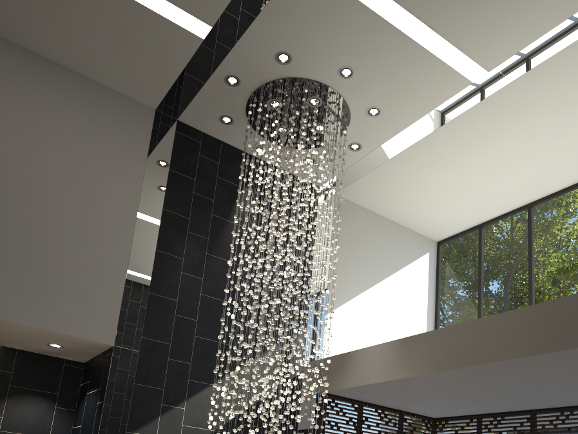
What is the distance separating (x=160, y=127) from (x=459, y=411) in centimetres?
565

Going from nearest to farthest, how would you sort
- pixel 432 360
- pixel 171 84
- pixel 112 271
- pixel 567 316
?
pixel 567 316
pixel 432 360
pixel 112 271
pixel 171 84

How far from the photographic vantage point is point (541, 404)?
22.3 ft

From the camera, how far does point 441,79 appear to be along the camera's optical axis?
675cm

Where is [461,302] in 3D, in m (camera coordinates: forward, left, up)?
(9.03, -2.81, -1.36)

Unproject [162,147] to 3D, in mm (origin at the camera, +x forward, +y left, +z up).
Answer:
(7486, 1606, 845)

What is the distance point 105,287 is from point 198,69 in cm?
270

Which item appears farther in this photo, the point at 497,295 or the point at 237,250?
the point at 497,295

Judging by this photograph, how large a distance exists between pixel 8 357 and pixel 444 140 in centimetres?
614

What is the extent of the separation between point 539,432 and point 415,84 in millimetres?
4645

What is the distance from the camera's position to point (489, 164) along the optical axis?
7.98 m

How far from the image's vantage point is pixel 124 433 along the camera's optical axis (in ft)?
19.0

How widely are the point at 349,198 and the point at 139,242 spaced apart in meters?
3.59

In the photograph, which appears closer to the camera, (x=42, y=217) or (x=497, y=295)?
(x=42, y=217)

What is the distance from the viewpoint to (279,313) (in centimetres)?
757

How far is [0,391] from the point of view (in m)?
6.41

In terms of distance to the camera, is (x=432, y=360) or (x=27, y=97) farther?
(x=27, y=97)

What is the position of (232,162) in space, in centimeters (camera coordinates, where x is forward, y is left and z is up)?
(804, 78, 71)

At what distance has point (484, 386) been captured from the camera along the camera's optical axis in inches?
246

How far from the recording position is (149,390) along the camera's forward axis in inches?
242

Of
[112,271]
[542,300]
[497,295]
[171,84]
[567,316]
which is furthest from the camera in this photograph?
[497,295]

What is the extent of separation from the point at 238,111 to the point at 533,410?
18.0ft

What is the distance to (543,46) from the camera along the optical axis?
6.24m
